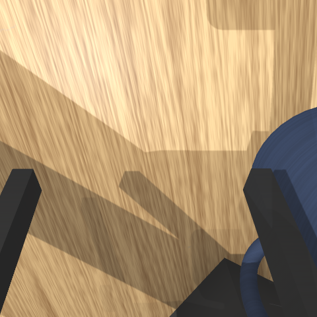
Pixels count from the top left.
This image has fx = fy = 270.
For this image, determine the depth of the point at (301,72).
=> 15.8 cm
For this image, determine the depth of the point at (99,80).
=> 15.5 cm
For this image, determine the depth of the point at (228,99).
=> 16.3 cm
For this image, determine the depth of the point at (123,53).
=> 15.0 cm
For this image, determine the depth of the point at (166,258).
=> 21.1 cm
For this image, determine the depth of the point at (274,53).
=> 15.4 cm
